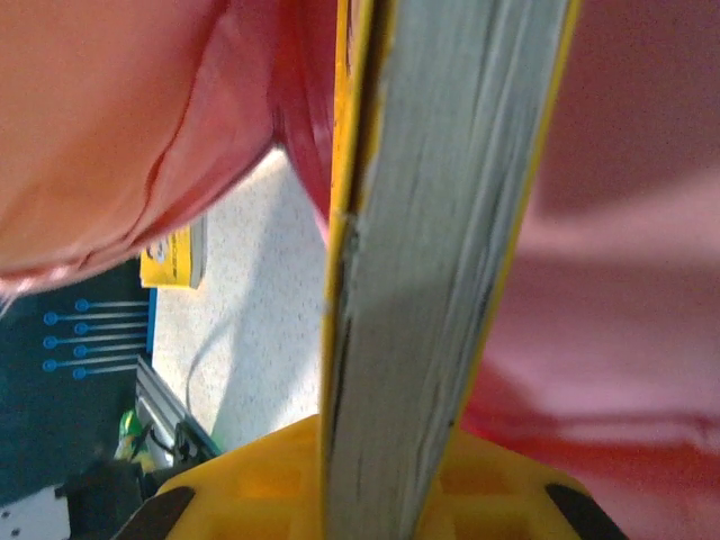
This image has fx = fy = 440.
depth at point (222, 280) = 19 in
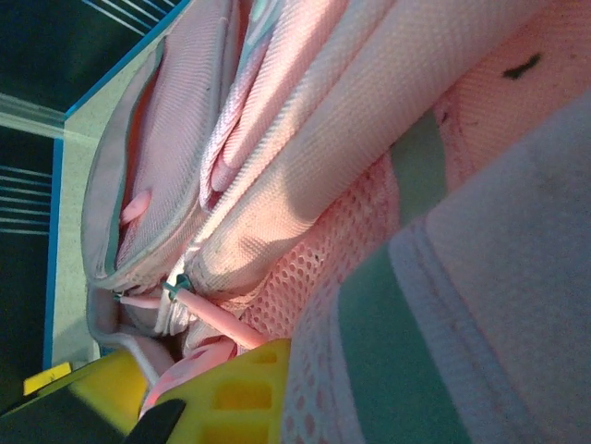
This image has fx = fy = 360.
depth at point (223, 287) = 5 in
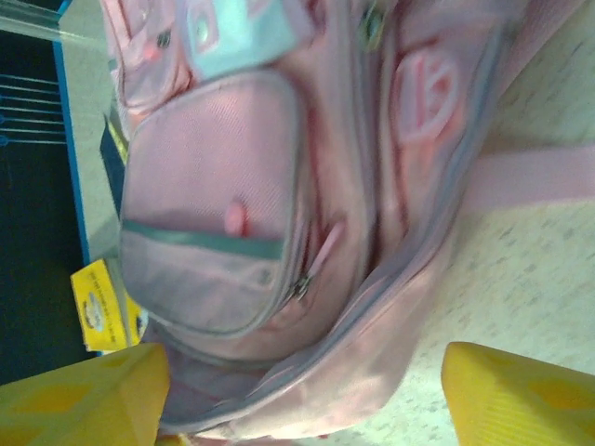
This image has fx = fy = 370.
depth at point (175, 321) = 9 in
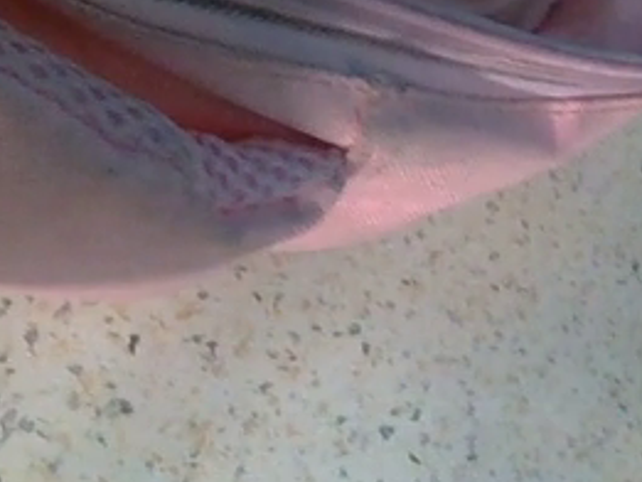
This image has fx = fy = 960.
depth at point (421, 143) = 6 in
